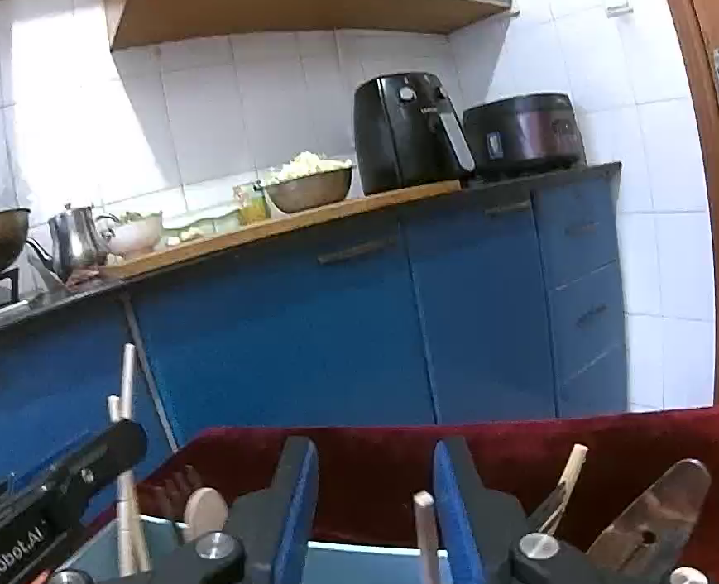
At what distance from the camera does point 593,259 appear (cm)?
122.6cm.
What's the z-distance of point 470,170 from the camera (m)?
1.068m.
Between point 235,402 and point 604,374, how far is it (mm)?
1047mm.
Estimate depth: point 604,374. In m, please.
1.293m.
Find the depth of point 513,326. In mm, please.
1049mm.
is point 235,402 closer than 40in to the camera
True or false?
True.
